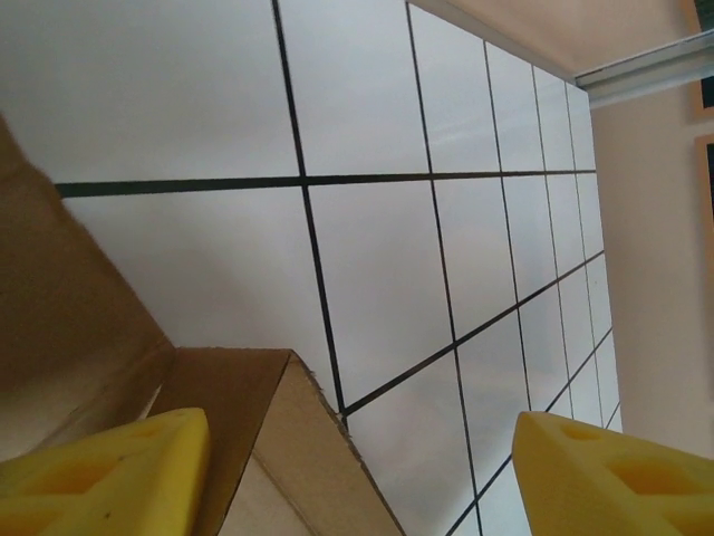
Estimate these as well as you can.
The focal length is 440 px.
Question: Is the cardboard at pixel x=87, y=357 still farther away than 59 millimeters along the line the tool tip is pointing? Yes or no?
Answer: No

Question: can u tell if the cardboard is left or right of gripper
Reply in plain English.
Answer: Compared with the jaws, the cardboard is off to the left.

